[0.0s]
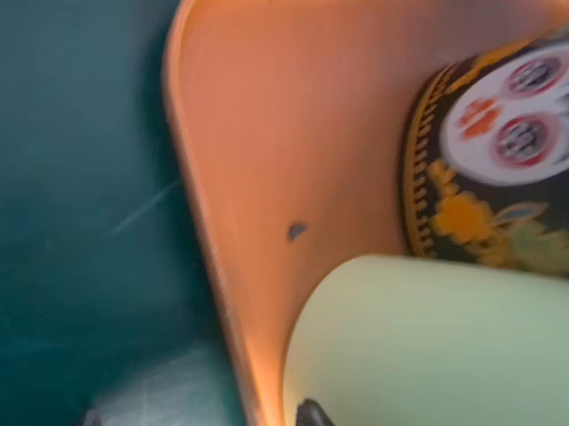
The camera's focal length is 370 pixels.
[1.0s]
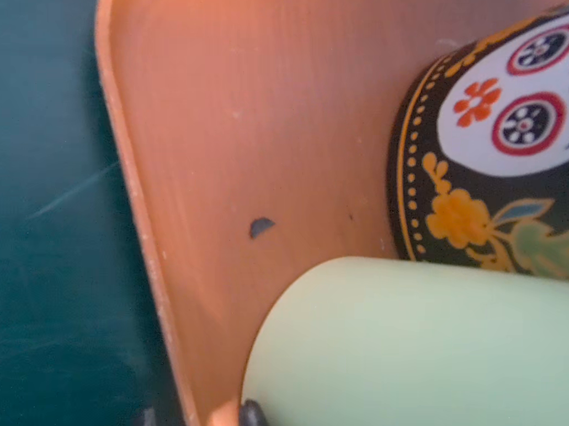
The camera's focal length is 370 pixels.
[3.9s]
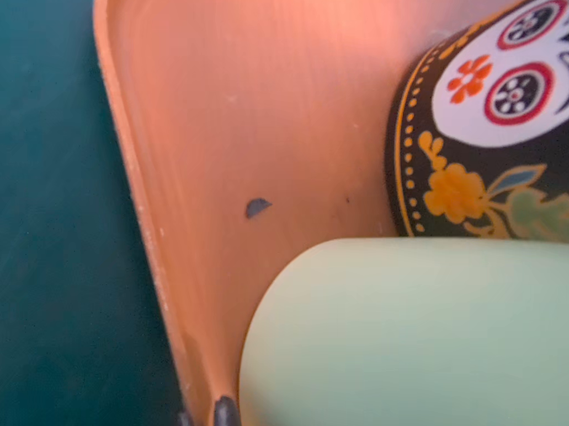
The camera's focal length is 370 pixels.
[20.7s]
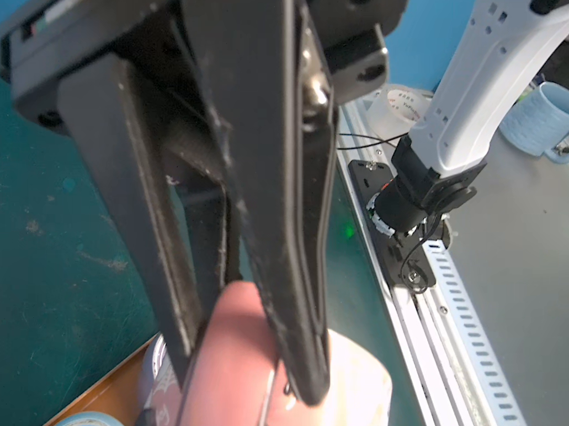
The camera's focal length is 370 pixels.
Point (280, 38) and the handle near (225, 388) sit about 6 cm from each other.
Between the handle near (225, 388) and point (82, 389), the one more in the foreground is the handle near (225, 388).
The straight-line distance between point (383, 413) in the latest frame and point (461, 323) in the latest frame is 47 cm.
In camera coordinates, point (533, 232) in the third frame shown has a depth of 11 cm.
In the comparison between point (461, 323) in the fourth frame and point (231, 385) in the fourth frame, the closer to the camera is point (231, 385) in the fourth frame.
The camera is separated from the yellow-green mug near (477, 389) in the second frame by 7 cm.
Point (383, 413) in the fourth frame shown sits 11 cm from the camera.
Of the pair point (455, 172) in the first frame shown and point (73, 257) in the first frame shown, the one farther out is point (455, 172) in the first frame shown.
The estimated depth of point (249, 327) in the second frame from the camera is 11 cm.
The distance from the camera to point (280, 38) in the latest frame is 7 cm.
